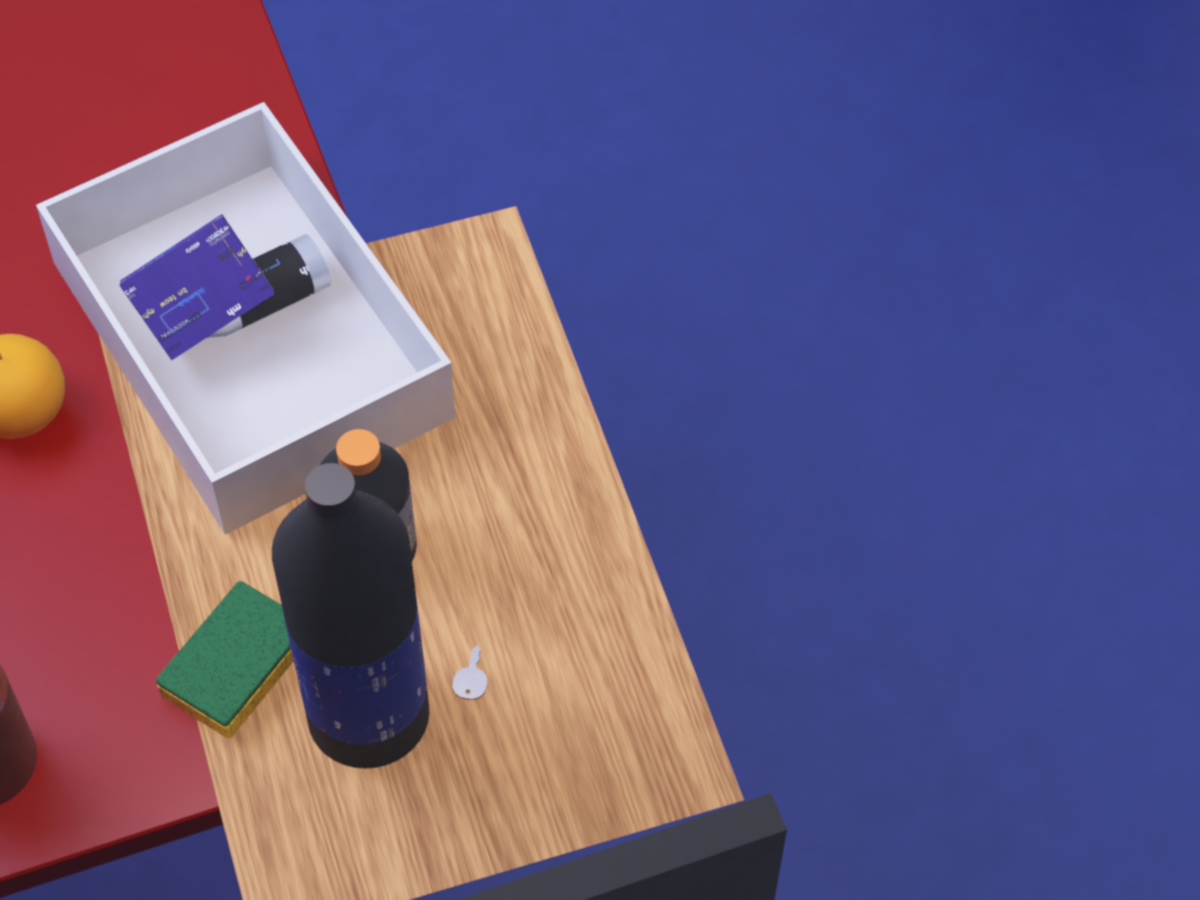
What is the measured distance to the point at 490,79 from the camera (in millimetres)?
3150

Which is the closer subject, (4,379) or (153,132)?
(4,379)

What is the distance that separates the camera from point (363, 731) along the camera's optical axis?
1.627 m

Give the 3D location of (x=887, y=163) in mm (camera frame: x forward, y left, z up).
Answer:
(3077, -373, 372)

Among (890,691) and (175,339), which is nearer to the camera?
(175,339)

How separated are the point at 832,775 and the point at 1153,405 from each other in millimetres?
643

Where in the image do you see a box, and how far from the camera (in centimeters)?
(196,287), 180.4 centimeters

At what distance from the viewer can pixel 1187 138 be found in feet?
10.182

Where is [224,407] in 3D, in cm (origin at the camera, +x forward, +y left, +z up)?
(183.8, 29.1, 3.3)

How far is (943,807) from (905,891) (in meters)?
0.109

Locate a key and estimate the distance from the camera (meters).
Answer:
(470, 679), 1.712 meters

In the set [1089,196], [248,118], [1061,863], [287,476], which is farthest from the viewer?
[1089,196]

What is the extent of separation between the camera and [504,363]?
1.866m

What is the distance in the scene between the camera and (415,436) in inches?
71.88

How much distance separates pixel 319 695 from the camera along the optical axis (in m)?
1.595

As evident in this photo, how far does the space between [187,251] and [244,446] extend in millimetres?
155

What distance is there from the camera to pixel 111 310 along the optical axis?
6.192ft

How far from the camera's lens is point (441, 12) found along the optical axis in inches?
126.55

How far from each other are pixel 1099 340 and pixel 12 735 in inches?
66.76
